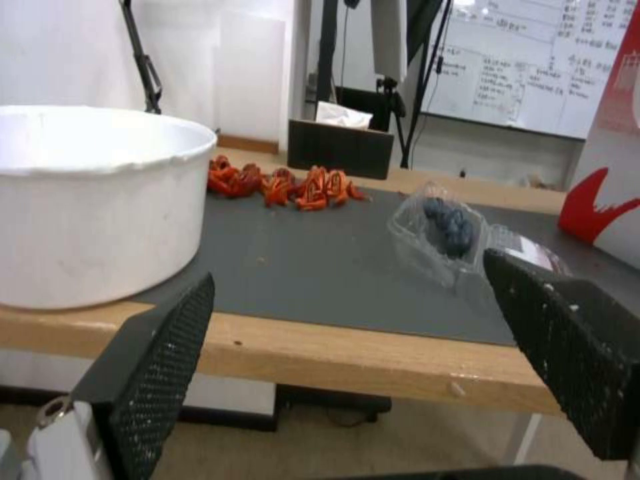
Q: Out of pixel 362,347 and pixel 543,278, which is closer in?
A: pixel 543,278
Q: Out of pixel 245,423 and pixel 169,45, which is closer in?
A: pixel 169,45
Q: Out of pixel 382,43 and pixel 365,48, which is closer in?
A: pixel 382,43
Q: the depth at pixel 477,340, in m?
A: around 0.273 meters
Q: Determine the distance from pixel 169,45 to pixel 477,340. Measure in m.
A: around 0.846 meters
